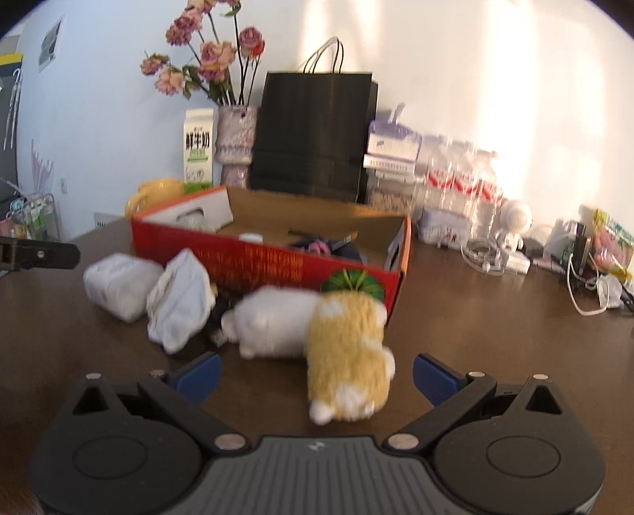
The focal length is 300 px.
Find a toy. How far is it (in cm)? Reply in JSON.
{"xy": [351, 367], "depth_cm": 17.4}
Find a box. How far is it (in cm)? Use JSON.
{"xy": [238, 265], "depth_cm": 28.7}
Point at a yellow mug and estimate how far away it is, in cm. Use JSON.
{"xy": [153, 193], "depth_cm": 45.7}
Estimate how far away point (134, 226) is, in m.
0.313
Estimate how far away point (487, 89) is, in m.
0.484
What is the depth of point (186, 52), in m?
0.648
